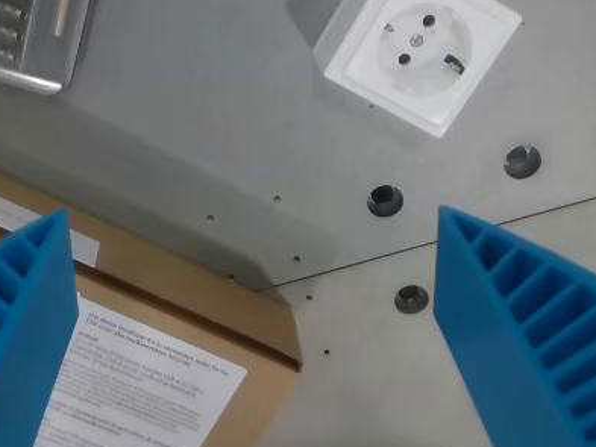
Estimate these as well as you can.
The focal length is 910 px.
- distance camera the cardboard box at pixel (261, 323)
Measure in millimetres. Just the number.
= 457
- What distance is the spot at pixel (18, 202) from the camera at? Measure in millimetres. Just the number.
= 434
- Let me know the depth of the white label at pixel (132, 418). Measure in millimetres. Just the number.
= 450
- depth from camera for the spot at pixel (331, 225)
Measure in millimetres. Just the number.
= 476
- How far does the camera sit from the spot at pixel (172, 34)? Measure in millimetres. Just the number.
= 426
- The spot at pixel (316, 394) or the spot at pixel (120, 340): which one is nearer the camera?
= spot at pixel (120, 340)
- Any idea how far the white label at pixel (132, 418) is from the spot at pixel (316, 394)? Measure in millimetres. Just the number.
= 117
